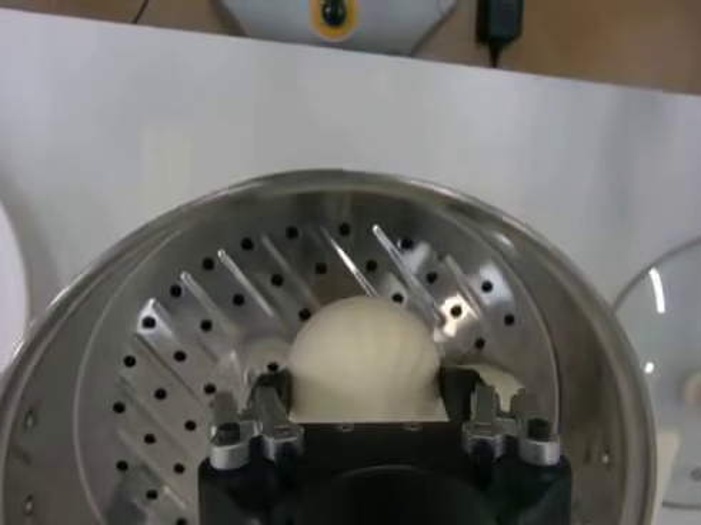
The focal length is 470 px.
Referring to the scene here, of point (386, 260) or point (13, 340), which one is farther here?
point (13, 340)

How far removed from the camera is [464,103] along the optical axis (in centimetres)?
40.2

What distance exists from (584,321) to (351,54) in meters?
0.282

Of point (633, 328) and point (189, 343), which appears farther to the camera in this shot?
point (633, 328)

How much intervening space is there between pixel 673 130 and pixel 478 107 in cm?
18.6

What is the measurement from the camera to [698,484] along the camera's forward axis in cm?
47.3

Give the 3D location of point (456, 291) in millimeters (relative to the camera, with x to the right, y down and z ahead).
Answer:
(60, 17, 270)

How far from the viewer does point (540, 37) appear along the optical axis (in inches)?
43.72

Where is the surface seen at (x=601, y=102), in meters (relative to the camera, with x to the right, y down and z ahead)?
(0.221, -0.141, 0.416)

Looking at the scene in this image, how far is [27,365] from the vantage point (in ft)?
0.592

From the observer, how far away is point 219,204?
0.180 m

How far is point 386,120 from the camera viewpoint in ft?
1.301

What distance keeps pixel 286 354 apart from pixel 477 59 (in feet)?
3.422

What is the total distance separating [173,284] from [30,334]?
0.265ft

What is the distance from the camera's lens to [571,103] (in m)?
0.412

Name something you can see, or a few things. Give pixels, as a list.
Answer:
- baozi (364, 360)

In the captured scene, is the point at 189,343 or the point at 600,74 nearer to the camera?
the point at 189,343

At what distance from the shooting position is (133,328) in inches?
9.87
